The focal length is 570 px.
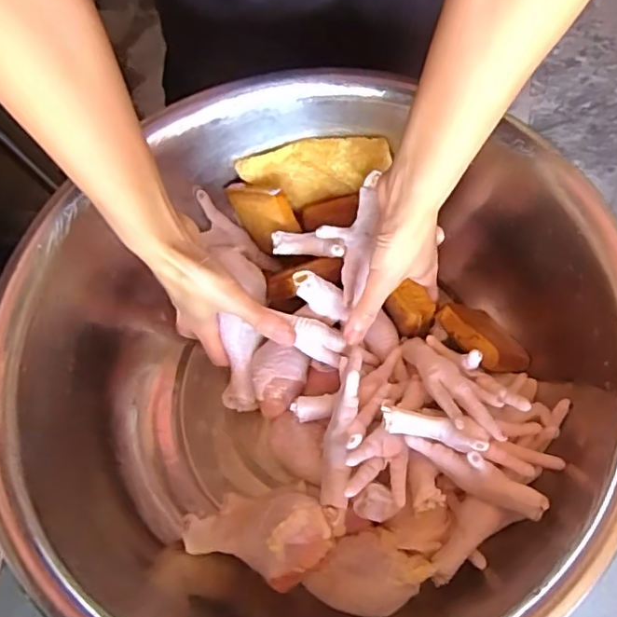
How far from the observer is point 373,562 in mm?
395

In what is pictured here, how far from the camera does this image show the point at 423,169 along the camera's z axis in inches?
14.92

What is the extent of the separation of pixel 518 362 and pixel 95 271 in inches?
14.29

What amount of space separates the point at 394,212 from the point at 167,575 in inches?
12.58

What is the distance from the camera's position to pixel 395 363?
464 millimetres

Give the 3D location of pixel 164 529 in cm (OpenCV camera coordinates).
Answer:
(-11.0, 17.8, 45.6)

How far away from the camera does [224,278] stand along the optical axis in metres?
0.430

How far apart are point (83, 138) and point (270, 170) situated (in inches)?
7.26

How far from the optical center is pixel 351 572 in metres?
0.395

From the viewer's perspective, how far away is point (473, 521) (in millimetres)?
391

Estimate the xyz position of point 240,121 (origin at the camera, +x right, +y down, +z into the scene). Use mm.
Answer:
(-50, -149, 482)

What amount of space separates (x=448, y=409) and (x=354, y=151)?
0.775ft

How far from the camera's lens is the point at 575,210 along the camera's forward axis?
395 mm

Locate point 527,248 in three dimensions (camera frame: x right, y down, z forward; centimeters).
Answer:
(18.6, -4.8, 46.2)

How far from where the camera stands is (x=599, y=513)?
0.314 metres

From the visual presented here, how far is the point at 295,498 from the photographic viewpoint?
0.398 m

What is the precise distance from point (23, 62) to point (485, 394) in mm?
343

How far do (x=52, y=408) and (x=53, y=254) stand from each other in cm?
11.5
